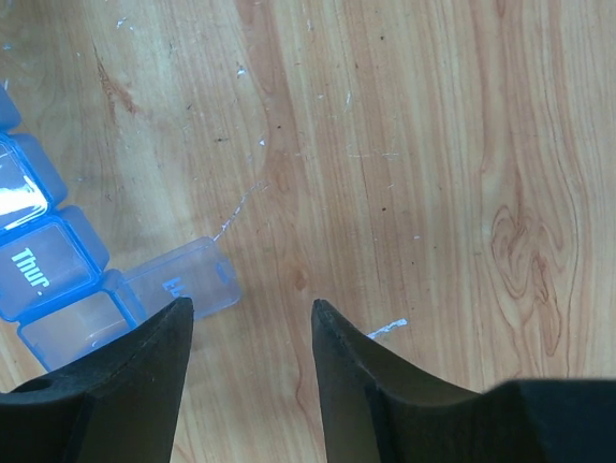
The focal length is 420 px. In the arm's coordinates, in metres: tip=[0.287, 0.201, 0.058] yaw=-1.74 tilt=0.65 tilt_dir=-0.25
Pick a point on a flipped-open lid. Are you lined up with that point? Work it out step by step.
Flipped-open lid: pixel (187, 276)
Spot straight below the gripper: (249, 277)
Gap right in the picture ≈ -0.026 m
Gap up in the picture ≈ 0.007 m
Picture right, in the arm's axes = (cos(yaw), sin(yaw)) = (cos(-1.74), sin(-1.74)) = (-0.168, -0.986)
Picture up, in the arm's axes = (-sin(yaw), cos(yaw)) = (0.986, -0.168)
Move = gap right × picture right + gap up × picture up = -0.026 × (-0.168, -0.986) + 0.007 × (0.986, -0.168) = (0.011, 0.024) m
Goal = tip + move = (0.287, 0.201) + (0.011, 0.024) = (0.298, 0.225) m
Length of the move = √(0.011² + 0.024²) = 0.026 m
Lined up (within 0.02 m)? 0.026 ≥ 0.02, so no
